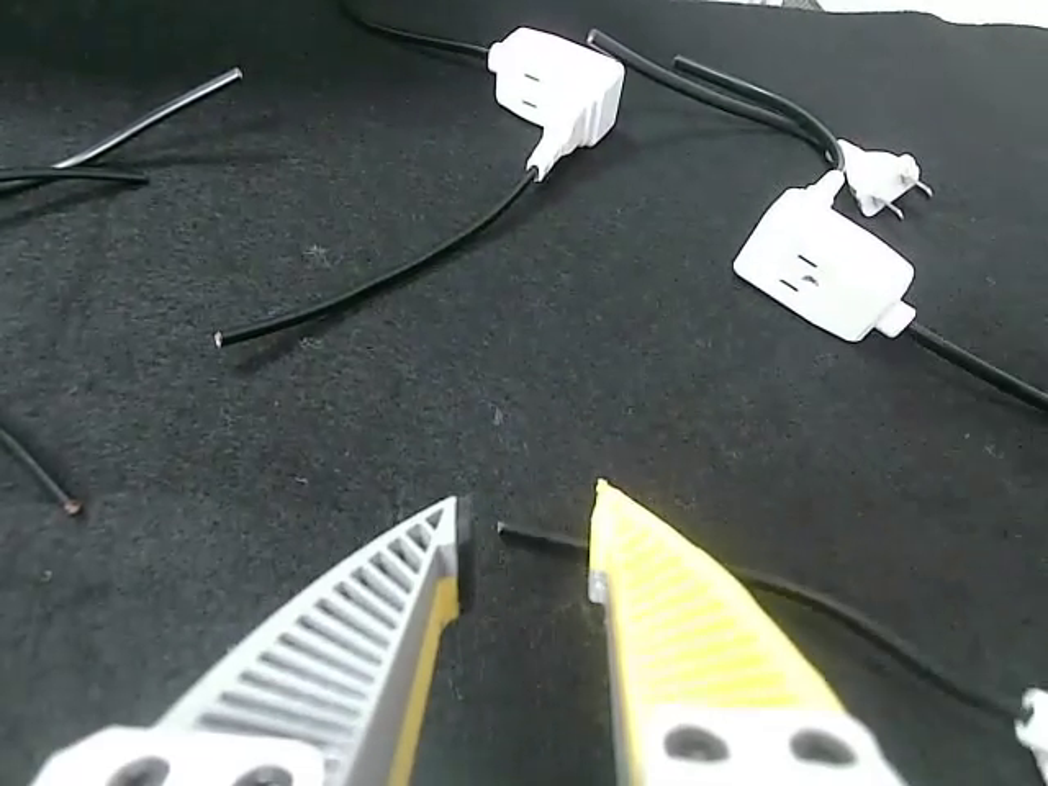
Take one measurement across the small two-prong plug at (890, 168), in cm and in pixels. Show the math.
Real size ≈ 2.7 cm
Edge pixels: (850, 189), (914, 157)
Size in the image = sqrt((914 - 850)^2 + (189 - 157)^2) = 72 px
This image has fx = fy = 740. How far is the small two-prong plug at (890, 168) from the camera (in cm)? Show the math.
Distance = focal length * real size / size in the image = 740 * 2.7 / 72 = 27.8 cm
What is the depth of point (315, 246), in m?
0.244
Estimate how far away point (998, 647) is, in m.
0.190
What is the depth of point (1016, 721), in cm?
17.9
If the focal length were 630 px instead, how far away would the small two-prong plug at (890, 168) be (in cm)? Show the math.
Distance = focal length * real size / size in the image = 630 * 2.7 / 72 = 23.6 cm
